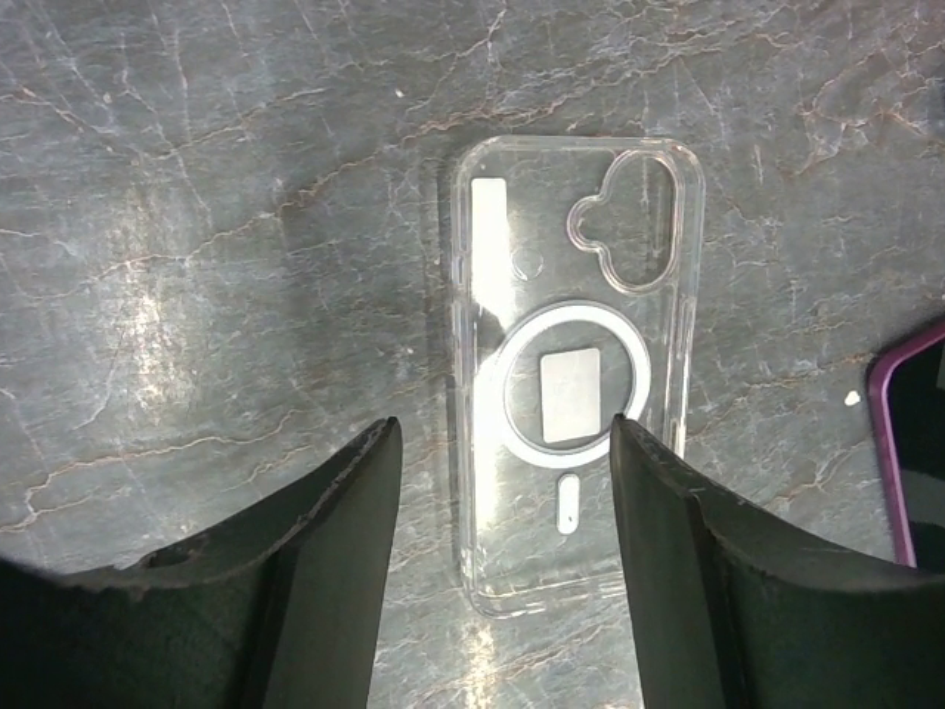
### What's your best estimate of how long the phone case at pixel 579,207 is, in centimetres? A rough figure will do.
16 cm.

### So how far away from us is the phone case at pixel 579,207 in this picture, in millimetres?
192 mm.

